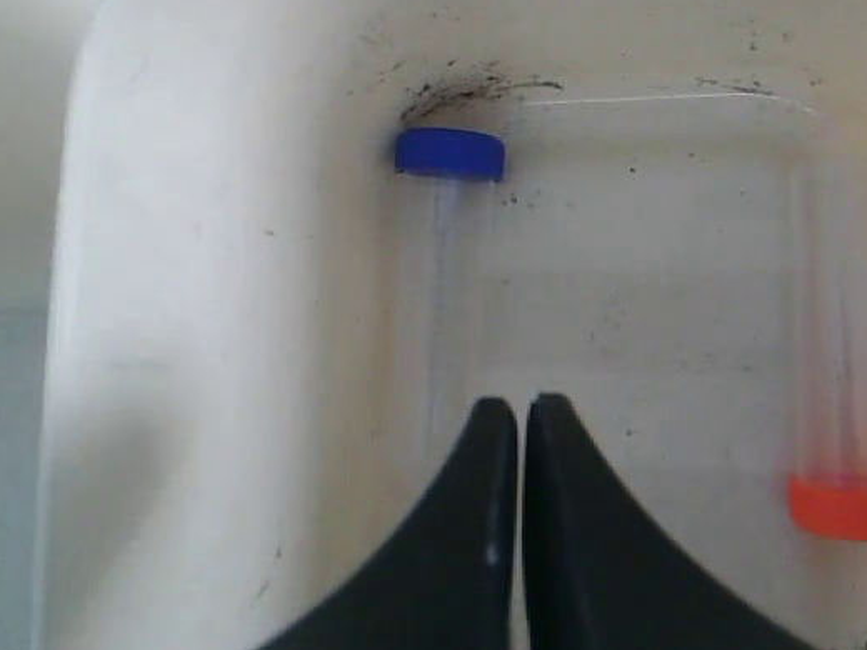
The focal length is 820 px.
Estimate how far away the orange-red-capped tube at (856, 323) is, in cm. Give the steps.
Physical span ≈ 10.9 cm
Opposite edges: (856, 157), (856, 540)
Span in pixels = 540 - 157 = 383 px
Depth = focal length × physical span / span in pixels = 820 × 10.9 / 383 = 23.3 cm
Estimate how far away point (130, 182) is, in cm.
15.3
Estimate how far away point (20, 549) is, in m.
0.283
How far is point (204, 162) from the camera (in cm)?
17.4
